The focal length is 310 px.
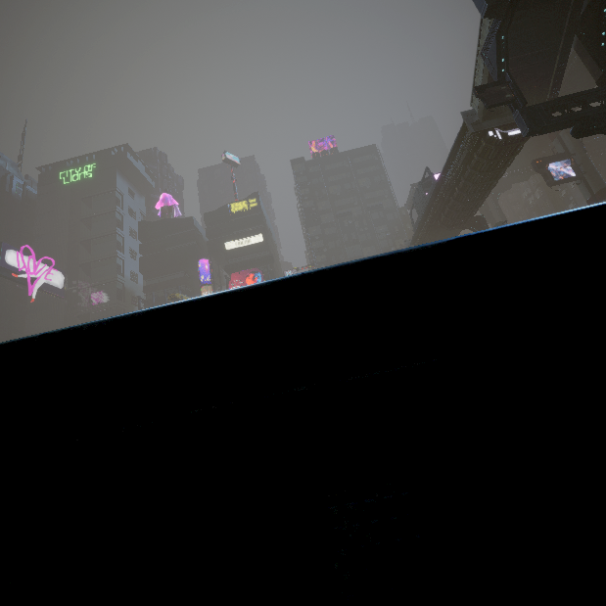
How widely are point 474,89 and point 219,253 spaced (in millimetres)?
52468

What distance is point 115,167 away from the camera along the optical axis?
7681 cm

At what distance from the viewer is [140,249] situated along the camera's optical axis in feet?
208

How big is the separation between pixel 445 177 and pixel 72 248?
7828 centimetres

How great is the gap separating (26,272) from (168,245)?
26.5m

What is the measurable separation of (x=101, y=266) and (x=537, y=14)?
3073 inches

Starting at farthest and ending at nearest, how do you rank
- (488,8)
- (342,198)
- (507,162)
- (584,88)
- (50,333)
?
(342,198) > (584,88) > (507,162) > (488,8) > (50,333)

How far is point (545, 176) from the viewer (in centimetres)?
3242

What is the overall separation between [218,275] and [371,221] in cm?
3227

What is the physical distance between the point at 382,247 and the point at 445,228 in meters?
24.7

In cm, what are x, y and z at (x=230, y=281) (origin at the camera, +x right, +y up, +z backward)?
(-1318, 398, -5717)

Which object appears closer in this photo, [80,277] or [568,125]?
[568,125]

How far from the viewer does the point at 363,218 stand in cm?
6037

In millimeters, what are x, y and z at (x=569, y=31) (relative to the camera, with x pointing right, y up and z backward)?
(15810, 16093, -18800)

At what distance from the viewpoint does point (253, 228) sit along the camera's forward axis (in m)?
63.3

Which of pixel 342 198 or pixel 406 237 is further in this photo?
pixel 342 198

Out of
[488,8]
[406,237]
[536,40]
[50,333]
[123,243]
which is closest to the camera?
[50,333]

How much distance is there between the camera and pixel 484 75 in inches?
786

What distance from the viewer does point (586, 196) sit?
32648mm

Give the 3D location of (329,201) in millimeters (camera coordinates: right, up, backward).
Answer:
(5322, 20282, -62419)

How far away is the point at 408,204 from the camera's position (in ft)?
166

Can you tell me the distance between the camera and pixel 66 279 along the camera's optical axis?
68.6m

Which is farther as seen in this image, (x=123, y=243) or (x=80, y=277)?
(x=123, y=243)
